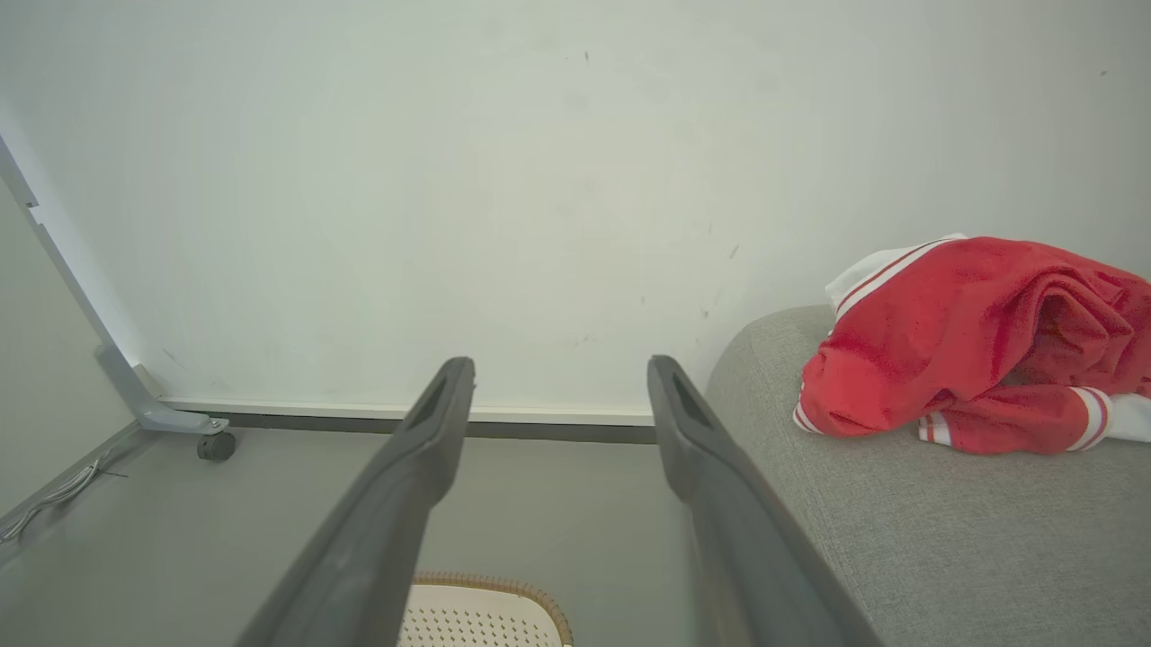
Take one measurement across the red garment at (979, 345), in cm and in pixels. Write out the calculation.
Real span ≈ 13.1 cm
Edge pixels: (966, 451), (993, 238)
Span in the image = √((993 - 966)² + (451 - 238)²) = 215 px
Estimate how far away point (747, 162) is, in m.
0.529
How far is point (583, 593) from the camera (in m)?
0.576
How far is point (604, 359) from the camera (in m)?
0.704
